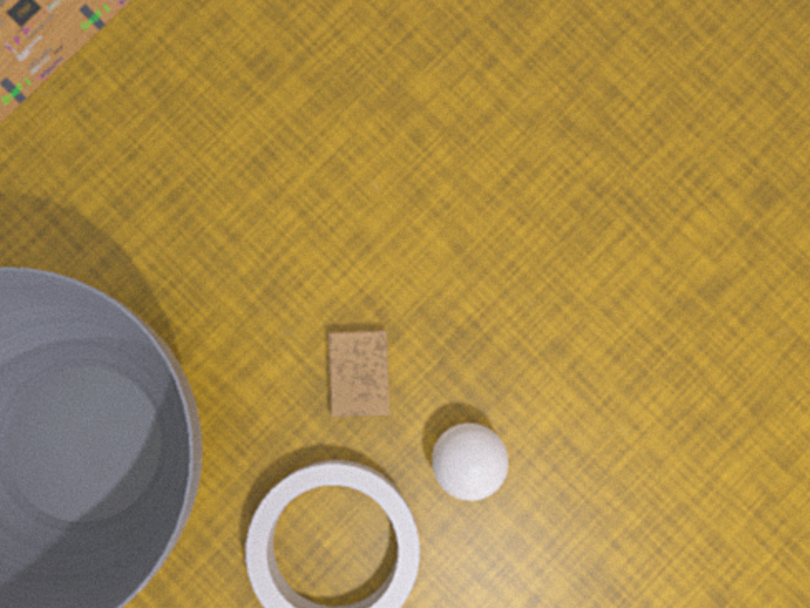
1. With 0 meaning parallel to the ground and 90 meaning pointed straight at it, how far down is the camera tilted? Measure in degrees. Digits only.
83
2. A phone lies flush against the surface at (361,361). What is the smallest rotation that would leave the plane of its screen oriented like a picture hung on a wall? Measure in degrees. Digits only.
90
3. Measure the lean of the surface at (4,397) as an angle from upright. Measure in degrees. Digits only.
44
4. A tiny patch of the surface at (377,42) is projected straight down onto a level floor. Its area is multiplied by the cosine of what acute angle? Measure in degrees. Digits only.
0
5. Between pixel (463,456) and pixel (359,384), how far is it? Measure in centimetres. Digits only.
7.7
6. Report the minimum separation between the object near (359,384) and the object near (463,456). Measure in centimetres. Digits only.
3.3
